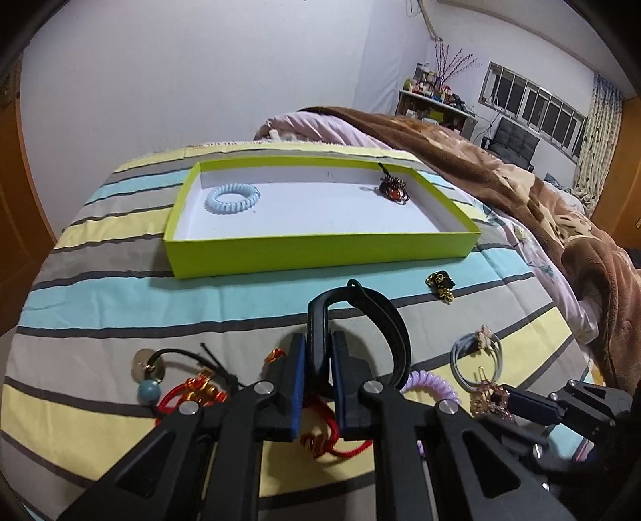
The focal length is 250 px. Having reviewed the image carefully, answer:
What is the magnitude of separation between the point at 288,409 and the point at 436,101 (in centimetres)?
253.9

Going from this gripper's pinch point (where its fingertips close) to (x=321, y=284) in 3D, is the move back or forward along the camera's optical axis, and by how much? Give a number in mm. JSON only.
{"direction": "forward", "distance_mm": 45}

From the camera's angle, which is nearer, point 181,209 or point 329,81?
point 181,209

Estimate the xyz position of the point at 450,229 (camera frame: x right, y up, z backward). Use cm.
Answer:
(15.3, 5.3, -24.9)

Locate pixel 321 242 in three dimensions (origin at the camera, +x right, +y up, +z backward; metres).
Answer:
(0.003, 0.022, -0.165)

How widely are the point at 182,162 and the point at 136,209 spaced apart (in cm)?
13.4

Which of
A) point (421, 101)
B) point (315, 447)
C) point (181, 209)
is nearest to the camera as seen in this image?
point (315, 447)

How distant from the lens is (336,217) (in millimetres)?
238

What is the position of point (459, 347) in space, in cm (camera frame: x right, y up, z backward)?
(10.2, -5.1, -15.0)

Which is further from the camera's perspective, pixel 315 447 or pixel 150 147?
pixel 150 147

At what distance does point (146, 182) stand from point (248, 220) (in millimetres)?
188

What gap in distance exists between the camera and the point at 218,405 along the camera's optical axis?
0.07 m

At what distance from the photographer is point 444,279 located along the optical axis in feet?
0.61

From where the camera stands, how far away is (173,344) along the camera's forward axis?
12.6 cm

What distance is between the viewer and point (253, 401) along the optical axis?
7.1 centimetres

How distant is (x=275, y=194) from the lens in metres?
0.25

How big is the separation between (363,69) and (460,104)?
920mm

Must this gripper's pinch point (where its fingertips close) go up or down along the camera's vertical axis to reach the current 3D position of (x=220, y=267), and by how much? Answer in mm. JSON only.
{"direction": "up", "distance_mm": 40}

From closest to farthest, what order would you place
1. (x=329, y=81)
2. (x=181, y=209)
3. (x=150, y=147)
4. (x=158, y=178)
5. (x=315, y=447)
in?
(x=315, y=447) < (x=181, y=209) < (x=158, y=178) < (x=150, y=147) < (x=329, y=81)

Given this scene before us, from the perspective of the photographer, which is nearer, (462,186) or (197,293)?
(197,293)

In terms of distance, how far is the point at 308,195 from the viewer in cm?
26.0

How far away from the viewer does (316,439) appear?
4.02 inches

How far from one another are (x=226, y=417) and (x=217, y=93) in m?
1.35

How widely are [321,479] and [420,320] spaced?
125mm

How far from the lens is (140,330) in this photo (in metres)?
0.13

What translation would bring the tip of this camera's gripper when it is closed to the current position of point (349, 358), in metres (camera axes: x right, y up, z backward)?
(0.014, 0.001, 0.033)

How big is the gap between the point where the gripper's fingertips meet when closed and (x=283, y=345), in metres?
0.02
